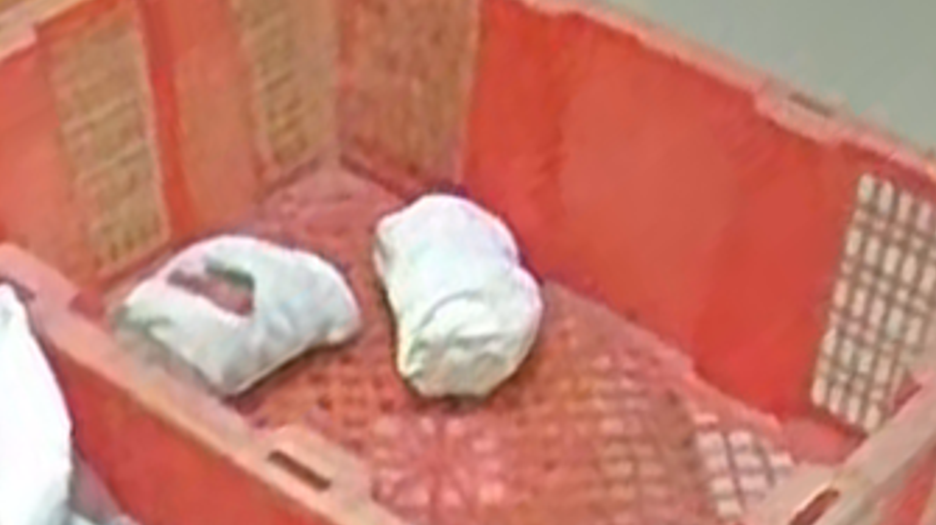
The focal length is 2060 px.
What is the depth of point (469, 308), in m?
1.007
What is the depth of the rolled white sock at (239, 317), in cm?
99.4
